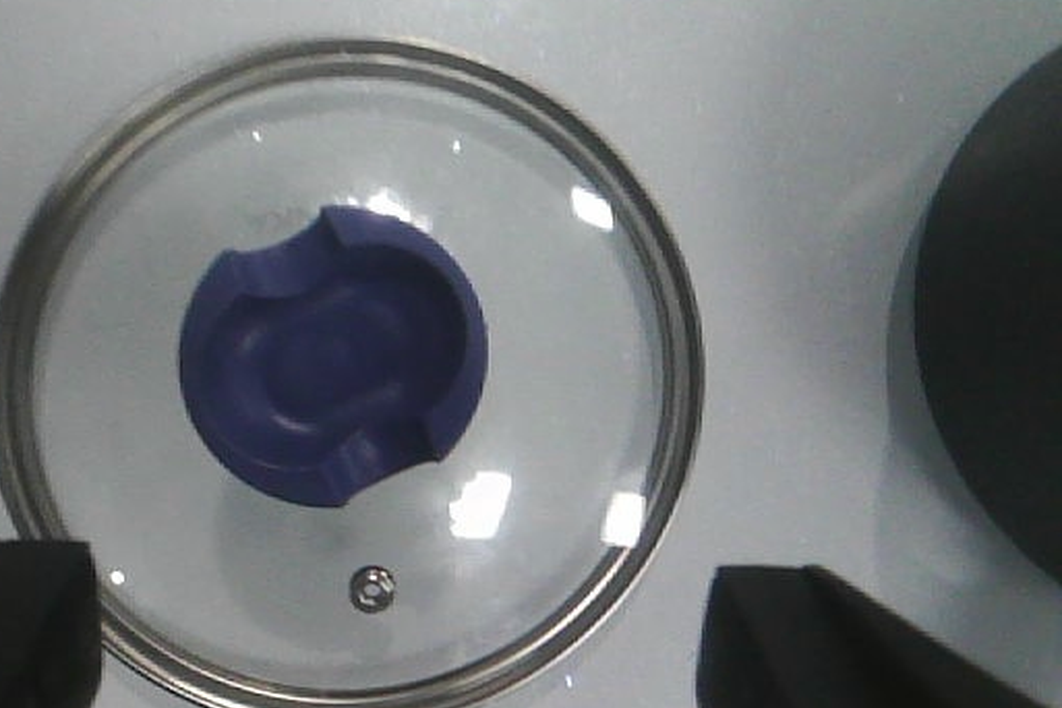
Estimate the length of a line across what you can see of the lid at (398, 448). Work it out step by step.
Real size ≈ 17.6 cm
Edge pixels: (138, 106), (558, 657)
Apparent size = √((558 − 138)² + (657 − 106)²) = 693 px
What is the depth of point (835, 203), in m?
0.261
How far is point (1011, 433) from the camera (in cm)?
21.8
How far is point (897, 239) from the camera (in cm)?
26.1
